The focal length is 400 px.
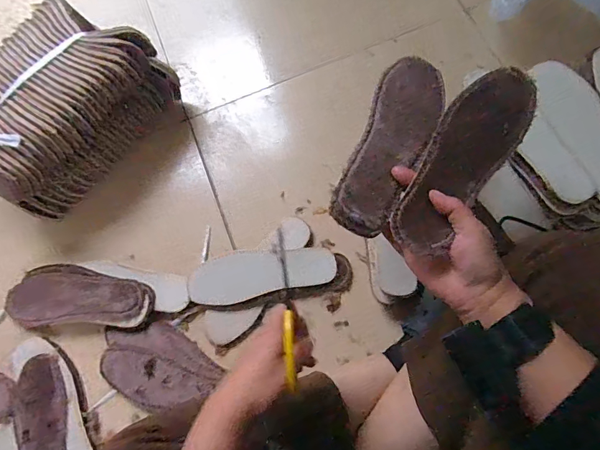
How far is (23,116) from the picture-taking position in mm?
679

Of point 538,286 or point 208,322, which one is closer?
point 538,286

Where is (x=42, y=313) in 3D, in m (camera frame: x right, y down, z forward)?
(-0.430, 0.149, 0.713)

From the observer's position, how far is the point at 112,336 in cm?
68.9

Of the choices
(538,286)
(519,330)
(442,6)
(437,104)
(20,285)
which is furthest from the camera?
(442,6)

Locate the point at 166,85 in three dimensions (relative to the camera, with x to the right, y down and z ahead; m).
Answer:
(-0.246, -0.262, 0.777)

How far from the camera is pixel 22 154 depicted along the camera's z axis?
2.186 feet

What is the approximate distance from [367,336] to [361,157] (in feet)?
1.143

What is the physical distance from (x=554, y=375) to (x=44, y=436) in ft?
2.361

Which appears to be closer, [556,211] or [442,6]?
[556,211]

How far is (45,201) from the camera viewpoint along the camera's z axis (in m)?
0.699

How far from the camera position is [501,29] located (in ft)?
2.519

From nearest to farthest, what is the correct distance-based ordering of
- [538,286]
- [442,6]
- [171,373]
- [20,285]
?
[538,286] < [171,373] < [20,285] < [442,6]

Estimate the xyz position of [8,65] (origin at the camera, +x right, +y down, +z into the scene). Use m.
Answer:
(-0.495, -0.273, 0.732)

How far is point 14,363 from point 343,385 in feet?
1.829

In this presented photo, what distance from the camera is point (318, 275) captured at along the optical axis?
2.184 ft

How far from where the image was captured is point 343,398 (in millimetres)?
523

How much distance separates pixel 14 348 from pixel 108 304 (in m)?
0.188

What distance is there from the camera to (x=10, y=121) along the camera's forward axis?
0.680 m

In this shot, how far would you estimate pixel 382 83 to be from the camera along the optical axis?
44.3 cm

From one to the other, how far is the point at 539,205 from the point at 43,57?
81.9cm

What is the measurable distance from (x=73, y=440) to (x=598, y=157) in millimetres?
896

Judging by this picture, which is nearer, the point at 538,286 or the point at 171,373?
the point at 538,286
